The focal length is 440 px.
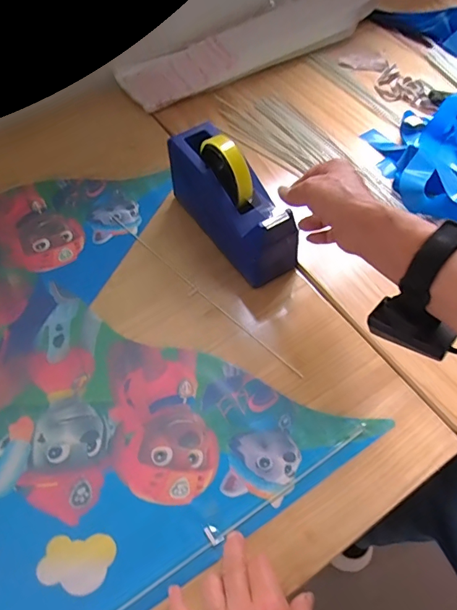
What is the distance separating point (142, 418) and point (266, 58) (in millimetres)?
681

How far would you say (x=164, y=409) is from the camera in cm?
47.3

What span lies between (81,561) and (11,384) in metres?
0.209

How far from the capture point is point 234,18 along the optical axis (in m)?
0.847

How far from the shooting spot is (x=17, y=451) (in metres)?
0.454

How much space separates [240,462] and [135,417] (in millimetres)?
123

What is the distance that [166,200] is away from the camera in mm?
639

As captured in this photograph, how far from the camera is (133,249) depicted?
1.962 ft

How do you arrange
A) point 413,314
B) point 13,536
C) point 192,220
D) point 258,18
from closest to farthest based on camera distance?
point 413,314 → point 13,536 → point 192,220 → point 258,18

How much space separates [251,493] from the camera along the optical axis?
42.0cm

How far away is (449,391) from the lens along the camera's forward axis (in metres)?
0.464

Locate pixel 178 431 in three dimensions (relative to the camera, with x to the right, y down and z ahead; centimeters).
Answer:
(-5.3, 13.5, 45.7)

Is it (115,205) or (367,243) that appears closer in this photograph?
(367,243)

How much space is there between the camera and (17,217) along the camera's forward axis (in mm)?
636

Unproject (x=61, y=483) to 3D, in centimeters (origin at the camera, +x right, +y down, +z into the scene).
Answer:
(-16.7, 18.0, 43.2)

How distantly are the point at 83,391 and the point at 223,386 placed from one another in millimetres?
156

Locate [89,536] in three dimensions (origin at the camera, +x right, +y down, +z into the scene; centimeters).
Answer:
(-13.2, 22.1, 40.6)

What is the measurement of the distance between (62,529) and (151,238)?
1.197 feet

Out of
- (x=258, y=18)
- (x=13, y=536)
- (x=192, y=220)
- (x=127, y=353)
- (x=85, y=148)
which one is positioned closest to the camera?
(x=13, y=536)

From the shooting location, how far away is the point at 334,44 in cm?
84.0

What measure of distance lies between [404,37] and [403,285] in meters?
0.721

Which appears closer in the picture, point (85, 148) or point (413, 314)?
point (413, 314)

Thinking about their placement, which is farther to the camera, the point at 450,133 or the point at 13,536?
the point at 450,133
